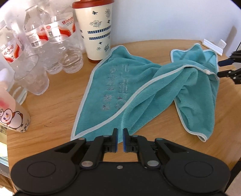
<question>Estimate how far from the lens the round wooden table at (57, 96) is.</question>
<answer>0.242 m</answer>
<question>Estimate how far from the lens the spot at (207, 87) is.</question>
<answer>0.203 m</answer>
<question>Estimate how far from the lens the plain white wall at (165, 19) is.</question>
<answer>0.280 m</answer>
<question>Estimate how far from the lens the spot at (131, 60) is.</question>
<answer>0.272 m</answer>
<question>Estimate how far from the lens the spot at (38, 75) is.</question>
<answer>0.203 m</answer>
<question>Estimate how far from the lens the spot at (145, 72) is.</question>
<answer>0.253 m</answer>
